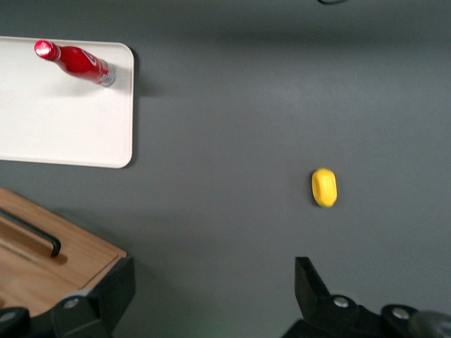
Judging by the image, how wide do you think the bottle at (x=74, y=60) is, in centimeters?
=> I'd estimate 4.8 centimeters.
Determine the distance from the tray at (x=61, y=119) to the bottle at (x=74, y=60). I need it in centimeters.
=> Around 20.5 centimeters.
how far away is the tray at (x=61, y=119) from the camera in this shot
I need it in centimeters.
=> Looks like 59.5 centimeters.
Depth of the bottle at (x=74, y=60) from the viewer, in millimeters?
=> Close to 441 millimeters.
